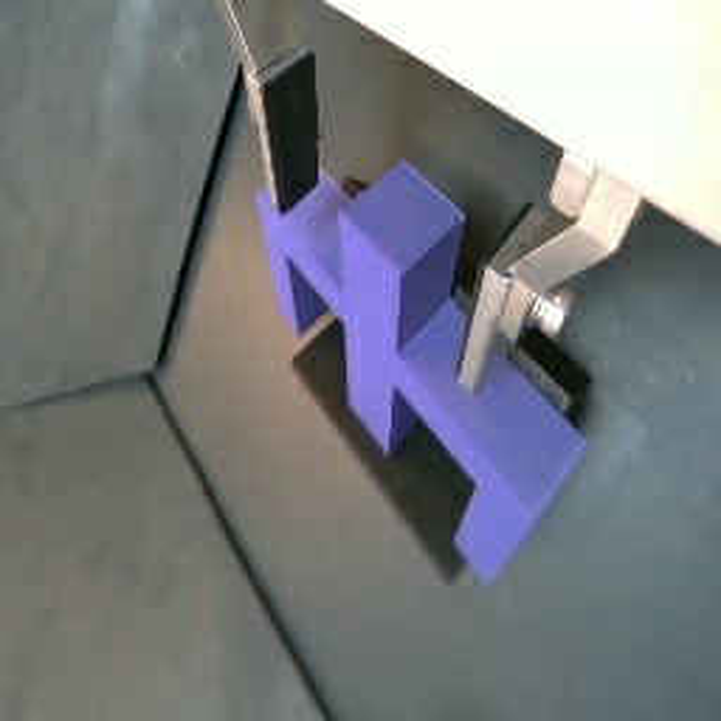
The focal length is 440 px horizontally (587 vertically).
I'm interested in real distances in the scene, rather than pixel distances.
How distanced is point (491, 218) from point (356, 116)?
9.5 centimetres

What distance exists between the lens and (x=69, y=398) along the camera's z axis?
1.310ft

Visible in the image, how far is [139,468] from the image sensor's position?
0.368 metres

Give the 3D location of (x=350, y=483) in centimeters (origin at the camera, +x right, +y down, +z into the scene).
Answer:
(-0.1, 5.7, 27.4)

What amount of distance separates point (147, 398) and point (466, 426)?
330mm

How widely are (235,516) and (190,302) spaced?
0.136m

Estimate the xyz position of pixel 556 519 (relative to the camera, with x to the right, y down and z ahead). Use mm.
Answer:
(94, 56, 203)

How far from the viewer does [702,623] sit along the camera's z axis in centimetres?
17.2

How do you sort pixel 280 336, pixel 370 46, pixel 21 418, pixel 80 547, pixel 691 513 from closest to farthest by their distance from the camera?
pixel 691 513, pixel 370 46, pixel 280 336, pixel 80 547, pixel 21 418

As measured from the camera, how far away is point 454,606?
0.236 metres

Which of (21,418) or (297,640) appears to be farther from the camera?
(21,418)

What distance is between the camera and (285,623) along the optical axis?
12.47 inches

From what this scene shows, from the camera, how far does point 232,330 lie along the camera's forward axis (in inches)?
13.09

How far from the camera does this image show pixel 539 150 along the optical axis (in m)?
0.198

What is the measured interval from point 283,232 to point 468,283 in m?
0.093

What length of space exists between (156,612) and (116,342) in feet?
0.555

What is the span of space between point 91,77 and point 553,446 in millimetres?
335

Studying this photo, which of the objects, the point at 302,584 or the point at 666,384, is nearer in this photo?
the point at 666,384

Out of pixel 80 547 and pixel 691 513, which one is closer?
pixel 691 513

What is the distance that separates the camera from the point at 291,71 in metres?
0.138

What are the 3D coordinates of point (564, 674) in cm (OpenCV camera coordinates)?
(9.9, 11.1, 20.4)

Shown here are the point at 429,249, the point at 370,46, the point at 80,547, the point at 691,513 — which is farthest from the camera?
the point at 80,547

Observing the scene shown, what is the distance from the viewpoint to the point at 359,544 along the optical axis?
273 millimetres
